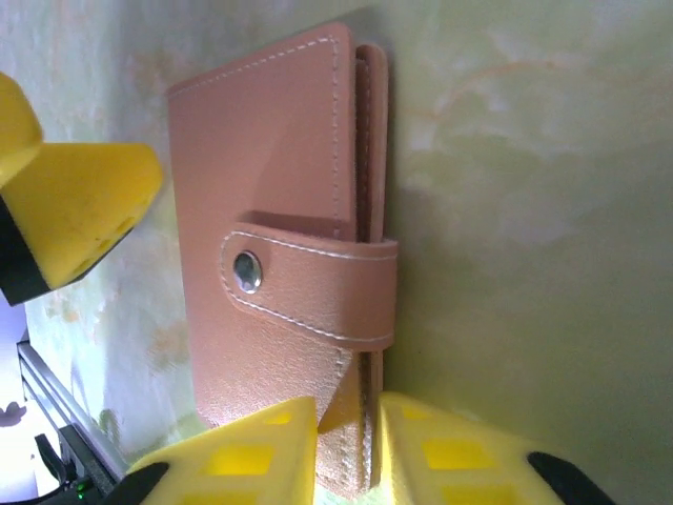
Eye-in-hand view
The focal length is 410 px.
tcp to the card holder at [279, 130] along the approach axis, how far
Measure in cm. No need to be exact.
around 3 centimeters
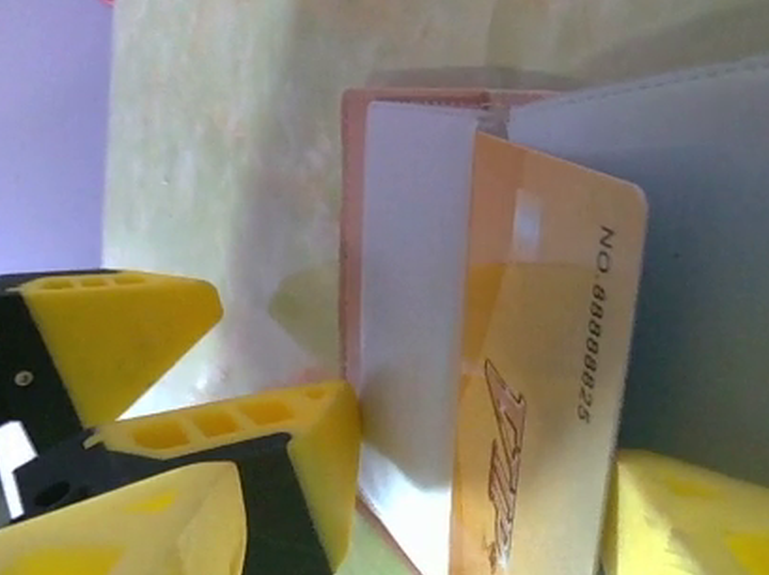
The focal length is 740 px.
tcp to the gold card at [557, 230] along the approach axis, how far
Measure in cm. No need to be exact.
around 2 centimeters
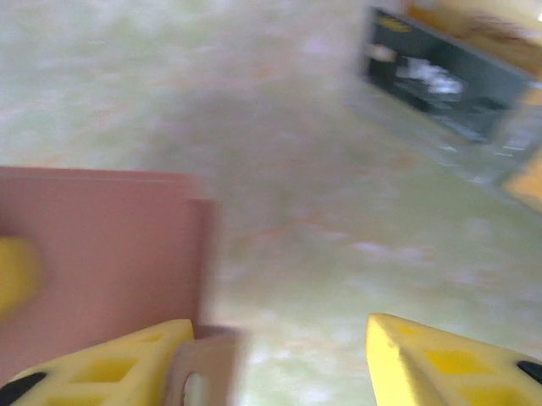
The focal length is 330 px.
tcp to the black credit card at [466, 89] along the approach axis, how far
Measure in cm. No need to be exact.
around 11 centimeters
